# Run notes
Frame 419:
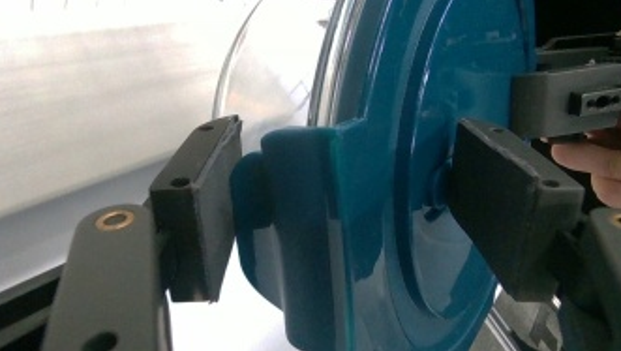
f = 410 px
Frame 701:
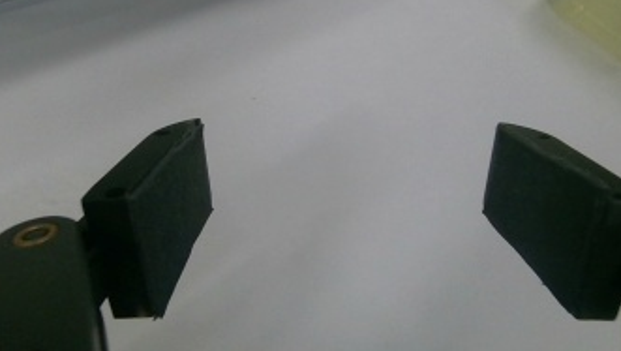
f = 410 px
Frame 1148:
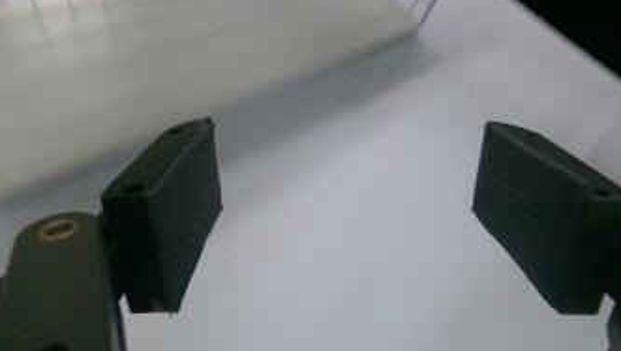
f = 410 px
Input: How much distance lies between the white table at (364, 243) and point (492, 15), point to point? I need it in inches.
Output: 15.3 in
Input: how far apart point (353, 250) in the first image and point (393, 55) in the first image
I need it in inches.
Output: 1.7 in
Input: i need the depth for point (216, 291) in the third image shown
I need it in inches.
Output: 9.5 in
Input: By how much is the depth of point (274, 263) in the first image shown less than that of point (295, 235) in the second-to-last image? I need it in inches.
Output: 2.7 in
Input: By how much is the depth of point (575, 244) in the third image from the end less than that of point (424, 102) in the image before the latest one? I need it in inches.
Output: 5.7 in
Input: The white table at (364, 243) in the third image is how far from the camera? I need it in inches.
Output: 11.2 in
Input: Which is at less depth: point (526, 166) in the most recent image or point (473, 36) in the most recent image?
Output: point (526, 166) in the most recent image
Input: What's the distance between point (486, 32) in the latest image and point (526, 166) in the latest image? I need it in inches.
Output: 18.0 in
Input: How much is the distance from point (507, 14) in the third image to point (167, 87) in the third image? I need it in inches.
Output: 17.8 in
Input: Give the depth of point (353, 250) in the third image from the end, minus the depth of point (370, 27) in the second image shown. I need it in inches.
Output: -5.7 in
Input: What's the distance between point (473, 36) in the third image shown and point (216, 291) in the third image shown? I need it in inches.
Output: 15.9 in
